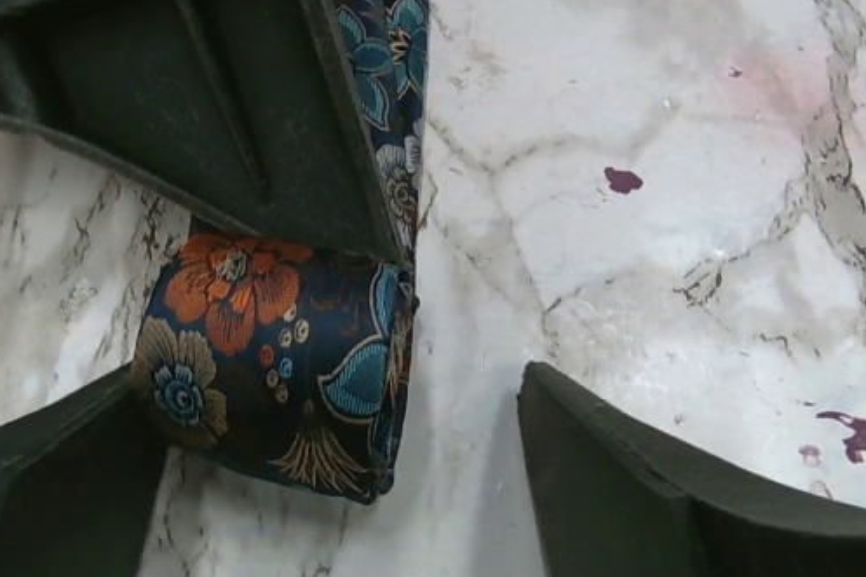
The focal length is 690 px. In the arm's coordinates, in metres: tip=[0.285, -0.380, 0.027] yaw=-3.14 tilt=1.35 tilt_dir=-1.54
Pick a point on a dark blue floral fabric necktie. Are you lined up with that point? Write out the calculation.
Dark blue floral fabric necktie: pixel (274, 344)
Where the gripper would land if it went straight down: (346, 393)
Gap right in the image ≈ -0.006 m
Gap up in the image ≈ -0.007 m (as if seen from straight overhead; perspective puts the point's pixel above the landing spot)
Image right, in the arm's axes = (cos(yaw), sin(yaw)) = (cos(-3.14), sin(-3.14)) = (-1.000, -0.002)
Image up, in the arm's axes = (-sin(yaw), cos(yaw)) = (0.002, -1.000)
Move = gap right · image right + gap up · image up = -0.006 · (-1.000, -0.002) + (-0.007) · (0.002, -1.000) = (0.006, 0.007) m
Goal = tip + move = (0.285, -0.380) + (0.006, 0.007) = (0.291, -0.373) m
Length of the move = √(0.006² + 0.007²) = 0.009 m
Lined up (within 0.02 m)? 0.009 < 0.02, so yes
